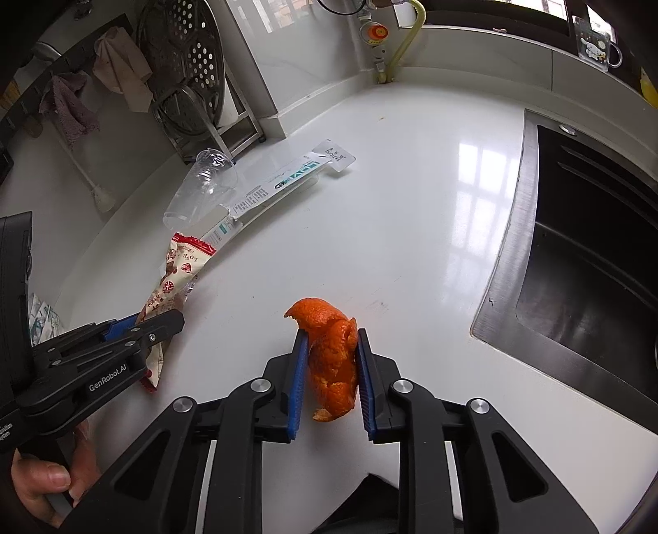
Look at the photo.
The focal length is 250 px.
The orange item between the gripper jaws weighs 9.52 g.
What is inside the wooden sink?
The sink isn't wooden; it is metal with a dark basin, and it looks empty.

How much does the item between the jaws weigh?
It weighs 9.52 g.

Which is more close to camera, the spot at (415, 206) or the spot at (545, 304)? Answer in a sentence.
Pretty sure it's the spot at (545, 304).

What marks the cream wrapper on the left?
It has a pattern of small red or brown printed shapes.

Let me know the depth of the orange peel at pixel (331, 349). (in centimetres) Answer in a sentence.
That's 10.1 cm.

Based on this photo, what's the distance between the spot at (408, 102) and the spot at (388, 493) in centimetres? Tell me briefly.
About 47.9 cm.

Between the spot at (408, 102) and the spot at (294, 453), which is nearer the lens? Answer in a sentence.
The nearer one is the spot at (294, 453).

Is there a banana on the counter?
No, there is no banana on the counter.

